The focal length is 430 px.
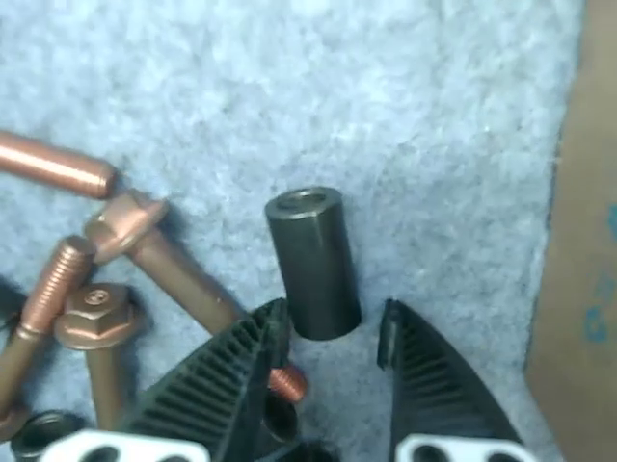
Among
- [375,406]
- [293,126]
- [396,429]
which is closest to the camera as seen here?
[396,429]

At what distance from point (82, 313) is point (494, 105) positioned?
0.357 ft

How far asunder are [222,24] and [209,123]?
0.021 m

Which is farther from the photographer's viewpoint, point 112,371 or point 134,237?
point 112,371

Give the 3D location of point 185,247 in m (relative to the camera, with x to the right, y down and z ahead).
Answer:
(-0.035, 0.004, 0.114)

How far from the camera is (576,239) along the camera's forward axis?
0.096 m

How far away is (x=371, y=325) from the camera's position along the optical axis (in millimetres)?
123

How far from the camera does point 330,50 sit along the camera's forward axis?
94 mm

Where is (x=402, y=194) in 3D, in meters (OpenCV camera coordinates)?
(0.020, -0.009, 0.107)

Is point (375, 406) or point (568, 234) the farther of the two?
point (375, 406)

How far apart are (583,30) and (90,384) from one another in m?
0.160

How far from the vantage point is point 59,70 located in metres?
0.098

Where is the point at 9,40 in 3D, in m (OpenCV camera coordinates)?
(-0.069, -0.042, 0.095)

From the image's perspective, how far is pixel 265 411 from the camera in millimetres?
121

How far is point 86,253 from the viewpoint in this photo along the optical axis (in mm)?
110

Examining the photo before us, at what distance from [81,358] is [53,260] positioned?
3.7 centimetres

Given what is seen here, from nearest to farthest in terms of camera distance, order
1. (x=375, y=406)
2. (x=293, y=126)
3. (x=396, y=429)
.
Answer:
(x=396, y=429) → (x=293, y=126) → (x=375, y=406)

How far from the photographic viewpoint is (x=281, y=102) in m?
0.099

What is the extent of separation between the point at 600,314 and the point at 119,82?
114mm

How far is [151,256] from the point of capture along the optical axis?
0.103m

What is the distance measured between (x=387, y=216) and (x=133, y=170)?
0.063 m

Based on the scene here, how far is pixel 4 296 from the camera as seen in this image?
113mm
